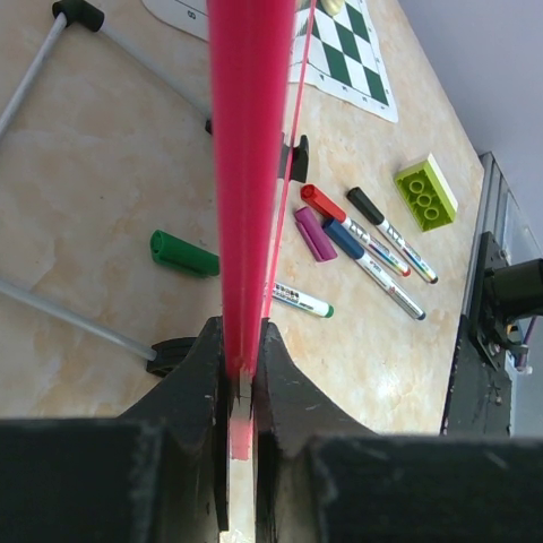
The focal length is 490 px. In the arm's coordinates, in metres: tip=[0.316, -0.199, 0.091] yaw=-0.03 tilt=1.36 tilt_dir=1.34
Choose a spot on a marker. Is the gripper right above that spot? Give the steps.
Marker: pixel (313, 197)
Going straight down, the gripper lands at: (107, 375)
Gap right in the picture ≈ 0.141 m
Gap up in the picture ≈ 0.144 m
Picture right, in the arm's axes = (cos(yaw), sin(yaw)) = (cos(-0.03), sin(-0.03)) = (1.000, -0.030)
Picture up, in the arm's axes = (-sin(yaw), cos(yaw)) = (0.030, 1.000)
Move = gap right * picture right + gap up * picture up = 0.141 * (1.000, -0.030) + 0.144 * (0.030, 1.000) = (0.145, 0.140) m
Target = tip + move = (0.316, -0.199) + (0.145, 0.140) = (0.461, -0.059) m
Distance to move = sqrt(0.145^2 + 0.140^2) = 0.202 m
Lined up (within 0.02 m)? 0.202 >= 0.02, so no
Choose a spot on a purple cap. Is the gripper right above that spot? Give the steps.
Purple cap: pixel (310, 229)
Going straight down, the gripper lands at: (107, 375)
Gap right in the picture ≈ 0.139 m
Gap up in the picture ≈ 0.120 m
Picture right, in the arm's axes = (cos(yaw), sin(yaw)) = (cos(-0.03), sin(-0.03)) = (1.000, -0.030)
Picture up, in the arm's axes = (-sin(yaw), cos(yaw)) = (0.030, 1.000)
Move = gap right * picture right + gap up * picture up = 0.139 * (1.000, -0.030) + 0.120 * (0.030, 1.000) = (0.143, 0.116) m
Target = tip + move = (0.316, -0.199) + (0.143, 0.116) = (0.459, -0.083) m
Distance to move = sqrt(0.143^2 + 0.116^2) = 0.184 m
Lined up (within 0.02 m)? 0.184 >= 0.02, so no
